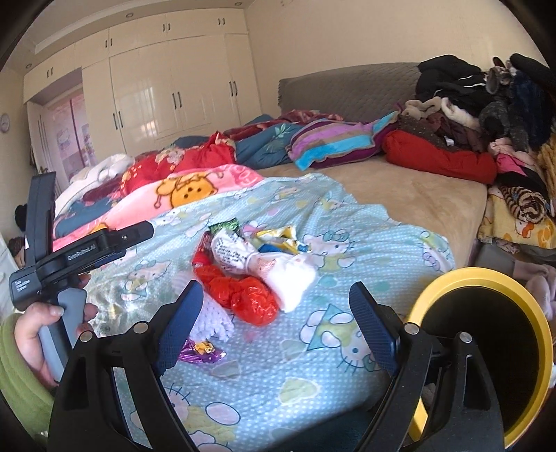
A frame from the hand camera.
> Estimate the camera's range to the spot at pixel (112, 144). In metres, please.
about 1.868 metres
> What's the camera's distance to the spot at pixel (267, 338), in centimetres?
about 22.4 centimetres
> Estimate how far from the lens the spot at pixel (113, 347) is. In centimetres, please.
about 5.8 centimetres
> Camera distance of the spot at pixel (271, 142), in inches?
about 36.9 inches
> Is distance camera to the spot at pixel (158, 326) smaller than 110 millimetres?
yes
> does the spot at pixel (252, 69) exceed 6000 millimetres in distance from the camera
no
